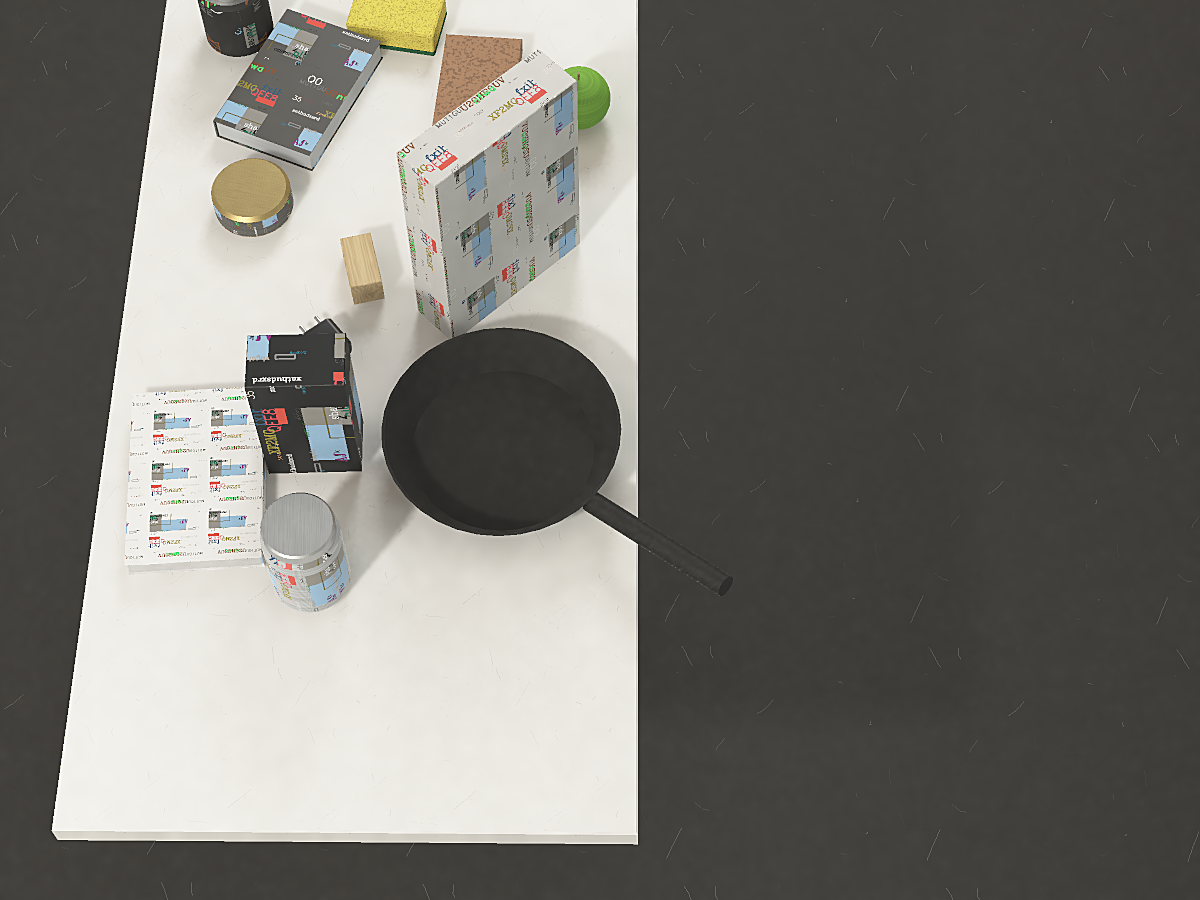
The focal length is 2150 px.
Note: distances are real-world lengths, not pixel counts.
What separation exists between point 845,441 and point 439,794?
105.9 centimetres

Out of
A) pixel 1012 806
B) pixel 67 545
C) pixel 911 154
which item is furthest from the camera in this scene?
pixel 911 154

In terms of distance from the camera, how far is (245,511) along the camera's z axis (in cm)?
212.9

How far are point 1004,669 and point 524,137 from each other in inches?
41.52

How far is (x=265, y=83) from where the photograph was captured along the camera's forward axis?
2.382 m

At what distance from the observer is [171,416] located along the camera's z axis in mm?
2182

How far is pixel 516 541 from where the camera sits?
213.6cm

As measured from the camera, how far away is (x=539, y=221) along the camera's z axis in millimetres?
2208

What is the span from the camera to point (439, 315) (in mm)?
2227

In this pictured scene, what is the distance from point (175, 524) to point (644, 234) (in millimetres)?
1118

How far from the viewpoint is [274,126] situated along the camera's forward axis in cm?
235.3

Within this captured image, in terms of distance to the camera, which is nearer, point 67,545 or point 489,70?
point 489,70

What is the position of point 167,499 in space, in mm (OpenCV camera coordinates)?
(-430, 49, 2135)

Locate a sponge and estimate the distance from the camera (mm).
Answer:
(400, 23), 2416 mm

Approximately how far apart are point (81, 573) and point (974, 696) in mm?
1160

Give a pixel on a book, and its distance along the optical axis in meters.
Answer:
[298,89], 2.378 meters

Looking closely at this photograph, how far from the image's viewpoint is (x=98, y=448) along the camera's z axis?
288.7 centimetres

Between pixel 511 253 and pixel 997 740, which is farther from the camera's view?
pixel 997 740

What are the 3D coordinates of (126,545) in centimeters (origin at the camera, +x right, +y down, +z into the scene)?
(-46.5, 9.4, 211.1)
